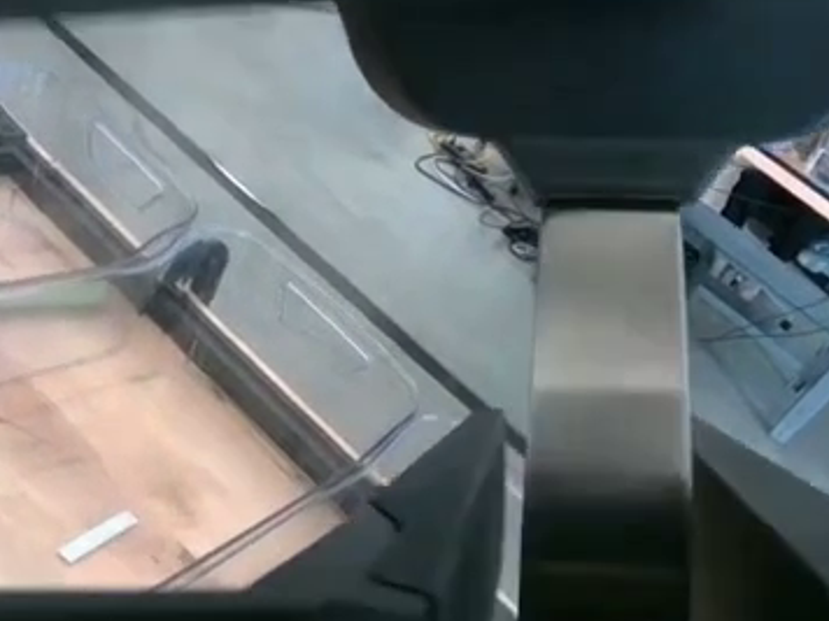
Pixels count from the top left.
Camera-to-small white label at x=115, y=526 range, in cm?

38.3 cm

